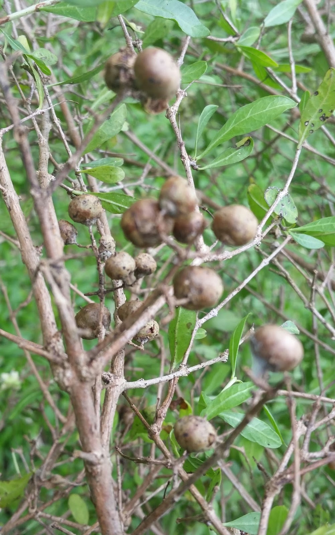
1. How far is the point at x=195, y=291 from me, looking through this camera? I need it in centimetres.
9.7 cm
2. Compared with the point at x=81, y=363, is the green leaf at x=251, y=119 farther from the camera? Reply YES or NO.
YES
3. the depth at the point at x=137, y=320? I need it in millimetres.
99 mm
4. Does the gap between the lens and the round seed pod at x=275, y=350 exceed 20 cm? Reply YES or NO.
NO
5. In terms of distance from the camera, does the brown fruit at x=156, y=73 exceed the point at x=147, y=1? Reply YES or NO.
NO
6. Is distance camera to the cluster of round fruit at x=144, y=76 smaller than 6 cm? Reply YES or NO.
NO
